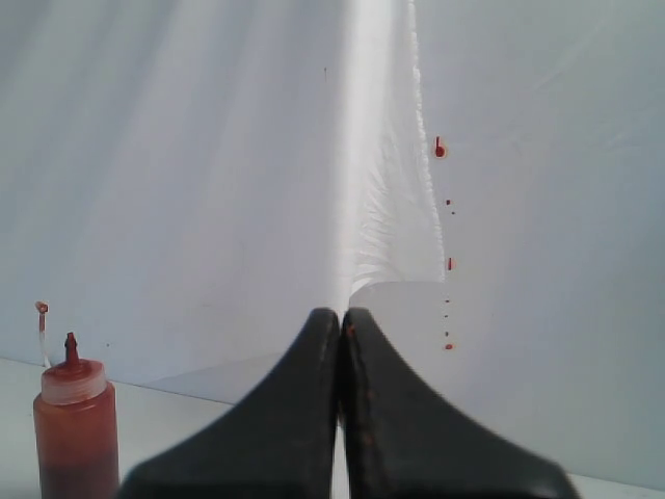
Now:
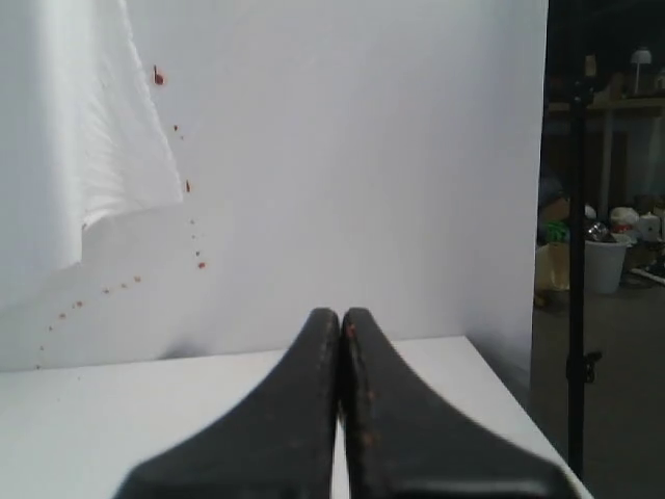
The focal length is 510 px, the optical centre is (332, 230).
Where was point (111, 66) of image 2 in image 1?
[397, 138]
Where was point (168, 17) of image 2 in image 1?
[461, 88]
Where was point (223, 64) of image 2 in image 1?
[512, 139]
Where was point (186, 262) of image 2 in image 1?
[434, 340]
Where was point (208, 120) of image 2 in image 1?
[484, 196]
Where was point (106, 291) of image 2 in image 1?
hidden
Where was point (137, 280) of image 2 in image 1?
hidden
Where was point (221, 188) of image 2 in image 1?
[486, 270]
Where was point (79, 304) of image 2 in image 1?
hidden
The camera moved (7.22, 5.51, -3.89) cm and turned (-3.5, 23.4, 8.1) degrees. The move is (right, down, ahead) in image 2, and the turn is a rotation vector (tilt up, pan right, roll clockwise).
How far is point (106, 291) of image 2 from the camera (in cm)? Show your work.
In image 1: hidden, so can't triangulate
Depth by eye ≈ 69.0 cm
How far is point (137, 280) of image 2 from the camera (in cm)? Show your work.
In image 1: hidden, so can't triangulate
Depth by eye ≈ 69.0 cm
